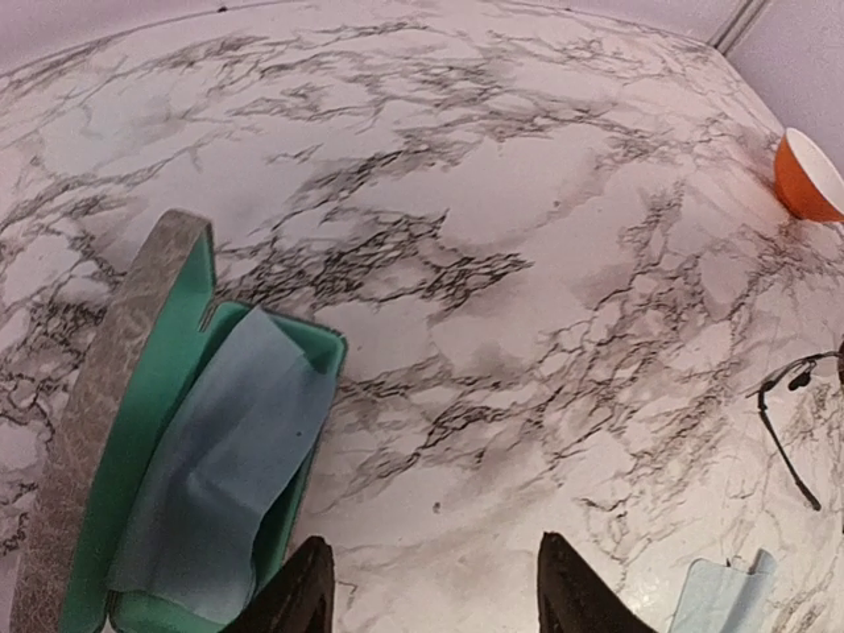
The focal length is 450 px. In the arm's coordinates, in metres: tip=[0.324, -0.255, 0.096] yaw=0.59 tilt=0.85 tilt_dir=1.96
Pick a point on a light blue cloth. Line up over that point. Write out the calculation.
Light blue cloth: at (241, 434)
Going straight down, the gripper lands at: (387, 531)
Gap right in the image ≈ -0.063 m
Gap up in the image ≈ 0.037 m
Image right, in the arm's axes = (cos(yaw), sin(yaw)) = (cos(0.59), sin(0.59)) = (0.831, 0.556)
Image up, in the arm's axes = (-sin(yaw), cos(yaw)) = (-0.556, 0.831)
Move = gap right × image right + gap up × image up = -0.063 × (0.831, 0.556) + 0.037 × (-0.556, 0.831) = (-0.073, -0.004) m
Target = tip + move = (0.324, -0.255) + (-0.073, -0.004) = (0.251, -0.259) m
Length of the move = √((-0.073)² + (-0.004)²) = 0.073 m
Lined up already (within 0.02 m)? 0.073 ≥ 0.02, so no
